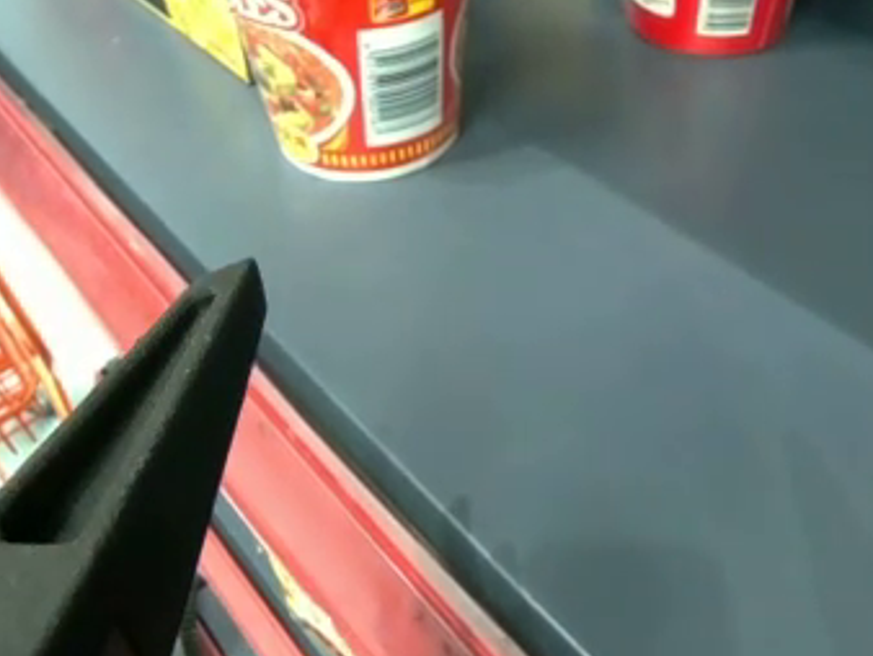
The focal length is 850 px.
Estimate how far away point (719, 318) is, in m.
0.216
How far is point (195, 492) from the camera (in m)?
0.095
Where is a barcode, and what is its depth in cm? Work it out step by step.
Pixel: (401, 60)
Edge pixels: (362, 83), (439, 77)
Span in pixels = sqrt((439 - 362)^2 + (83 - 77)^2) = 77 px
True span ≈ 2.3 cm
Depth = focal length * true span / span in pixels = 850 * 2.3 / 77 = 25.4 cm
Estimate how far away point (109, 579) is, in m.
0.074
